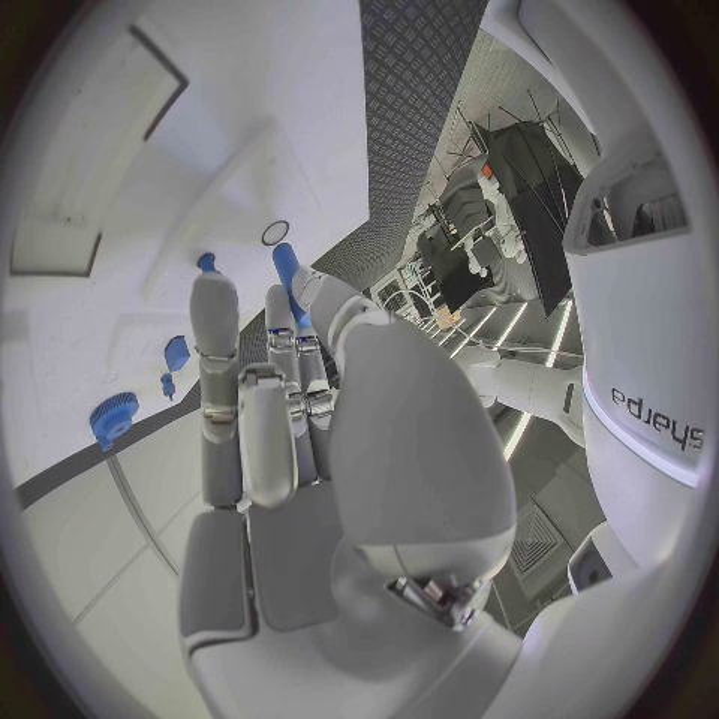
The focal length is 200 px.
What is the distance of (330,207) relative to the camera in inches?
5.97

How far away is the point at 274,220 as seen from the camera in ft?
0.396

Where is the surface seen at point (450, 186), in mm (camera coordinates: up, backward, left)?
(892, -1036, -626)

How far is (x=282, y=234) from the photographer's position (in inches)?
5.43

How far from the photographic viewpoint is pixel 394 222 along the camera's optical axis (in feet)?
0.911

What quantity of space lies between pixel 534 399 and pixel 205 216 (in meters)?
0.524

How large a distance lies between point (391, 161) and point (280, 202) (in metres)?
0.104

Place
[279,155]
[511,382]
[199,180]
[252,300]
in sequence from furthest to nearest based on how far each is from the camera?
[511,382], [252,300], [279,155], [199,180]

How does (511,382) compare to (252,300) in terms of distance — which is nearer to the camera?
(252,300)

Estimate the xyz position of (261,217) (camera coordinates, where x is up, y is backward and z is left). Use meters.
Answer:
(0.072, -0.109, 0.059)

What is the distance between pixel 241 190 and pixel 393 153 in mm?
125

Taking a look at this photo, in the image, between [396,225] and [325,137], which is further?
[396,225]

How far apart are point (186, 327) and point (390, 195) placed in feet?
0.760

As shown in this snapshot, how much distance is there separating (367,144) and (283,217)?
0.075 meters

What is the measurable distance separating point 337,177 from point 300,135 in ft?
0.168

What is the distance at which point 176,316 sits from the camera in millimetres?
118

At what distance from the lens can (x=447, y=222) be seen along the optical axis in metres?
1.684

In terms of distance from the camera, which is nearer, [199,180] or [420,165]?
[199,180]

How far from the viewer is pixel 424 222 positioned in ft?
5.764

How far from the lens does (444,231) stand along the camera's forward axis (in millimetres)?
1696

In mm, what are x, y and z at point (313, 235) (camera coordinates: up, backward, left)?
(91, -172, 37)

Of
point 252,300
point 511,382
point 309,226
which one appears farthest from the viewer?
point 511,382

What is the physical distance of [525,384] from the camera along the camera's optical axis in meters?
0.337
